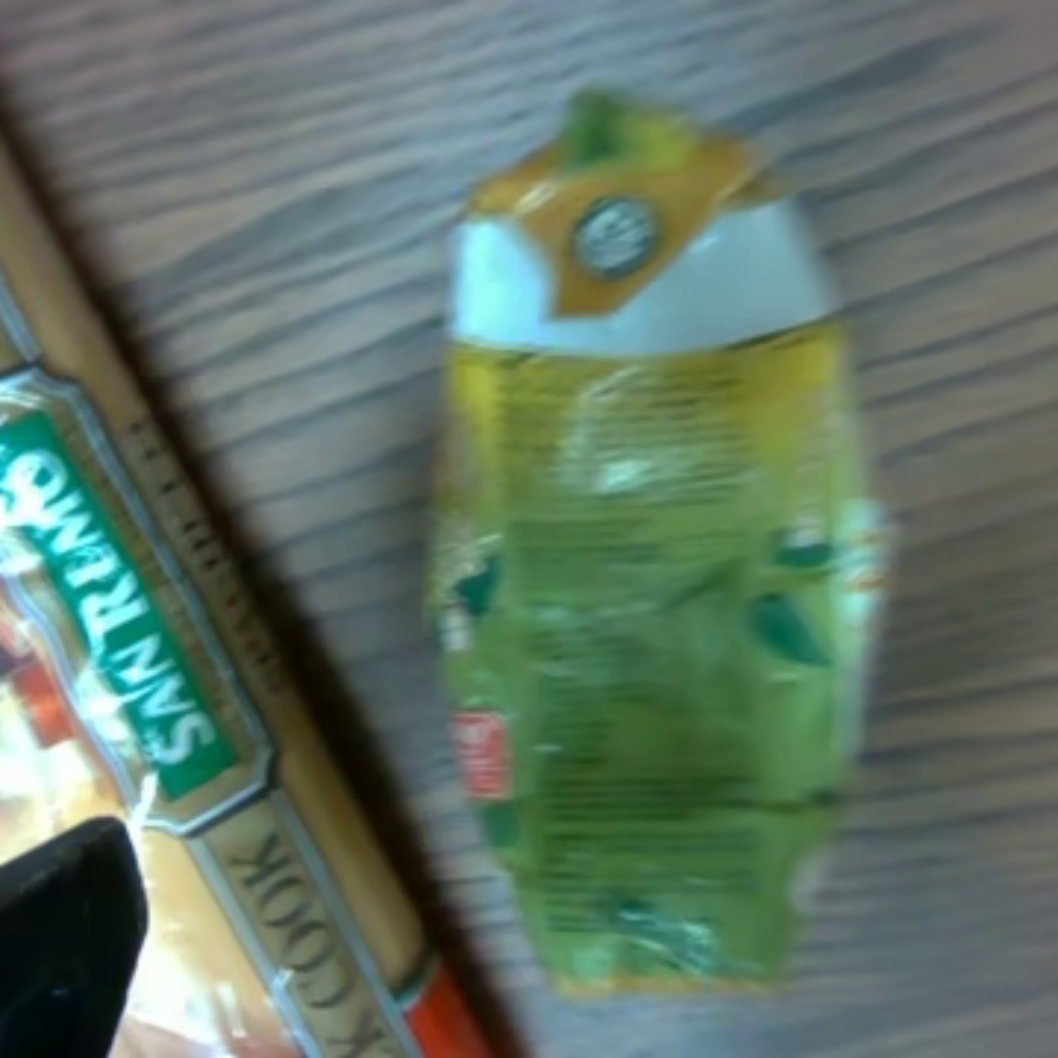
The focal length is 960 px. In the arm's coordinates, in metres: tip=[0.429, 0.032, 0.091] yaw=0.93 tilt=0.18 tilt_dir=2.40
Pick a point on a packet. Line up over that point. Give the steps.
Packet: at (656, 539)
Spot straight below the gripper: (595, 671)
Error right in the picture ≈ 0.009 m
Error up in the picture ≈ 0.021 m
Picture right, in the arm's axes = (cos(yaw), sin(yaw)) = (cos(0.93), sin(0.93)) = (0.598, 0.802)
Picture up, in the arm's axes = (-sin(yaw), cos(yaw)) = (-0.802, 0.598)
Move = error right · picture right + error up · picture up = 0.009 · (0.598, 0.802) + 0.021 · (-0.802, 0.598) = (-0.011, 0.020) m
Goal = tip + move = (0.429, 0.032) + (-0.011, 0.020) = (0.418, 0.052) m
Distance to move = √((-0.011)² + 0.020²) = 0.023 m
Lined up before moving (within 0.02 m)? 0.023 ≥ 0.02, so no
